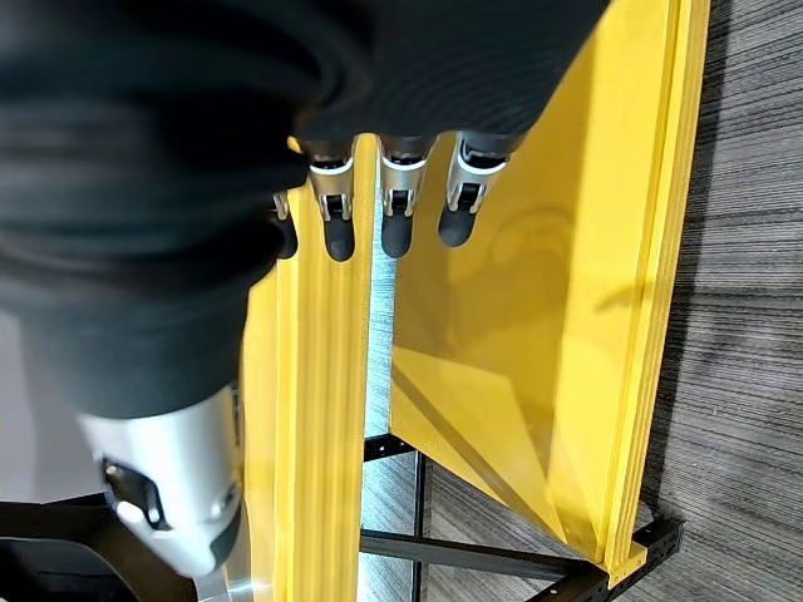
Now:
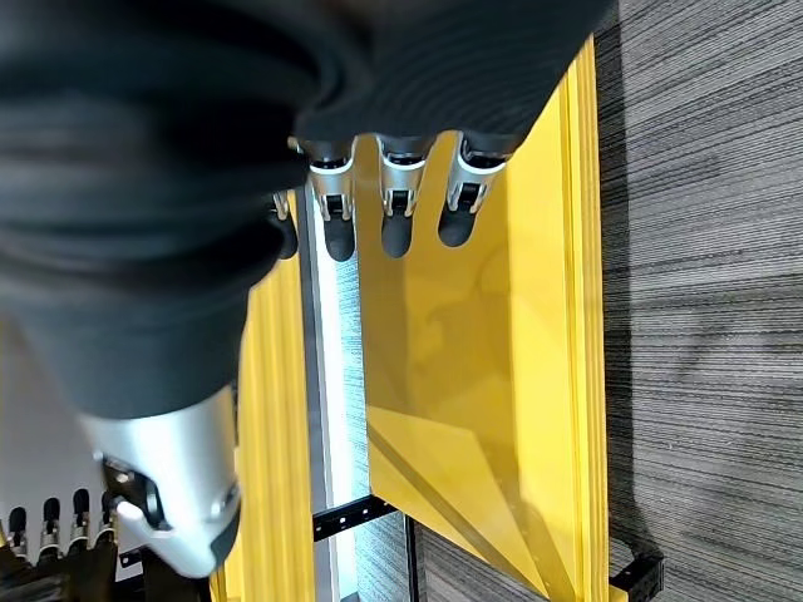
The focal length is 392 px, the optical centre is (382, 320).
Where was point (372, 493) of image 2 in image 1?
[389, 431]
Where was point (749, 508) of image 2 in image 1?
[790, 480]
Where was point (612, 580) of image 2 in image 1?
[633, 535]
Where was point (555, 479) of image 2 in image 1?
[593, 429]
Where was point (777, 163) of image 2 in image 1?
out of view
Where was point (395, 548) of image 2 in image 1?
[404, 488]
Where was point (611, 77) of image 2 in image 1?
[715, 1]
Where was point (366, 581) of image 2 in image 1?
[372, 515]
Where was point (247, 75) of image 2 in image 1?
on the gripper
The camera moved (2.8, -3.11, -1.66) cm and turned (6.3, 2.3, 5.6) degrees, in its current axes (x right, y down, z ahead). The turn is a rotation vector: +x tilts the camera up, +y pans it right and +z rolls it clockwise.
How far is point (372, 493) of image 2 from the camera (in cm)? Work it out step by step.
In image 1: (389, 431)
Lens distortion: small
Without the rotation = (389, 431) rotated by (-6.3, -2.3, -5.6) degrees = (387, 479)
Parallax in x = 387 − 372 = 15 px
Pixels from centre = 387 − 382 = 5 px
Depth = (focal length × move right − pixels from centre × move ahead) / parallax = (392 × 2.8 − 5 × (-1.66)) / 15 = (1097.6 − (-8.3)) / 15 = 1105.9 / 15 = 73.7 cm
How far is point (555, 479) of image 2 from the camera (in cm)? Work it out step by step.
In image 1: (593, 429)
Lens distortion: small
Without the rotation = (593, 429) rotated by (-6.3, -2.3, -5.6) degrees = (592, 453)
Parallax in x = 592 − 555 = 37 px
Pixels from centre = 592 − 382 = 210 px
Depth = (focal length × move right − pixels from centre × move ahead) / parallax = (392 × 2.8 − 210 × (-1.66)) / 37 = (1097.6 − (-348.6)) / 37 = 1446.2 / 37 = 39.1 cm
